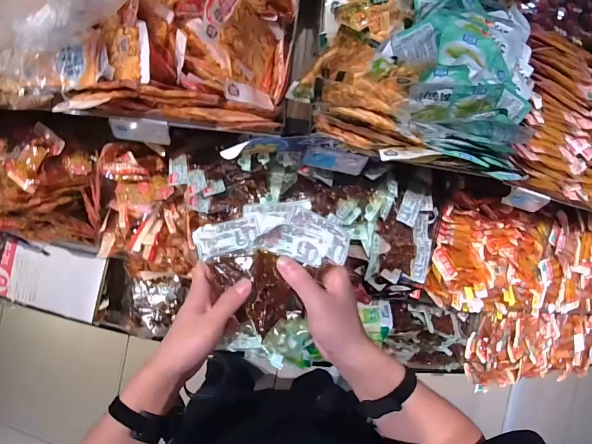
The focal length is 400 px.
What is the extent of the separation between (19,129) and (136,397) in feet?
1.839

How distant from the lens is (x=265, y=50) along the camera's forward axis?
0.448 m

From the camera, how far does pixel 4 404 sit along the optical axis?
1.357 m

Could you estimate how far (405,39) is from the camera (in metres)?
0.430

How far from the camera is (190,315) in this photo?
375mm

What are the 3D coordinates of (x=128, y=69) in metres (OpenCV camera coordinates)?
(-0.207, -0.195, 0.443)

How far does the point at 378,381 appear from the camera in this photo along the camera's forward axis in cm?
38.7

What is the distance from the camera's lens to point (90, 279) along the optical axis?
2.574ft

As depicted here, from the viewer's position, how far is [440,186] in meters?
0.679

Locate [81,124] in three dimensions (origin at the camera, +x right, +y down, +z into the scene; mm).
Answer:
(-365, -170, 597)

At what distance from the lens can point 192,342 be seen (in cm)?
35.8

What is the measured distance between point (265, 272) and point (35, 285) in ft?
2.157

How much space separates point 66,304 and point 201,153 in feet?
1.586

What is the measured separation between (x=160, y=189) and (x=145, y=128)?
0.511 feet

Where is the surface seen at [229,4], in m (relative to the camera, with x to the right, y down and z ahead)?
(-0.064, -0.245, 0.394)

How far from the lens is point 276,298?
38.0cm
